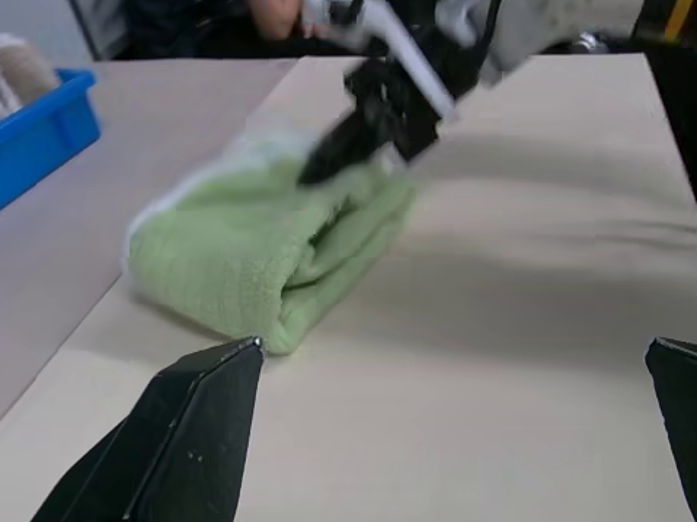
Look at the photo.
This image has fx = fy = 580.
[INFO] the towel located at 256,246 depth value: 0.305 m
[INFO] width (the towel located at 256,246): 0.127 m
